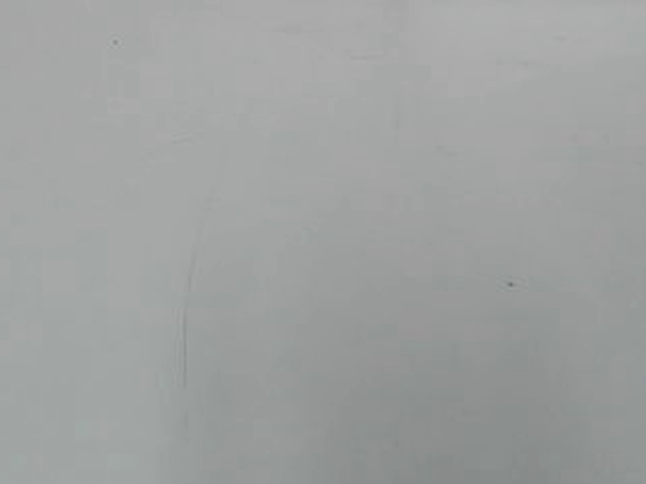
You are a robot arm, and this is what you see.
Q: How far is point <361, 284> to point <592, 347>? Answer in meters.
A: About 0.097 meters
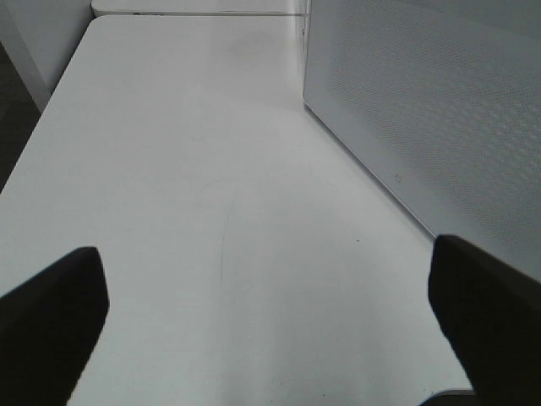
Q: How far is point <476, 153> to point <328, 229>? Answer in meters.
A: About 0.161 meters
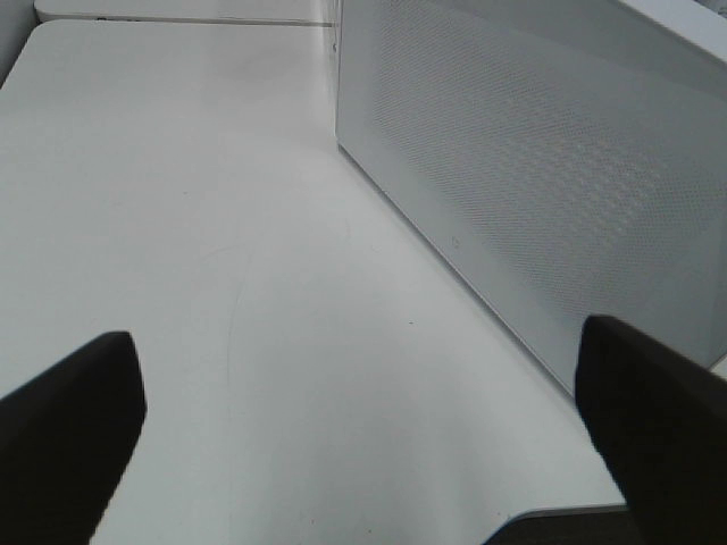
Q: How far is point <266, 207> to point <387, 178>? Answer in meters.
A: About 0.109 meters
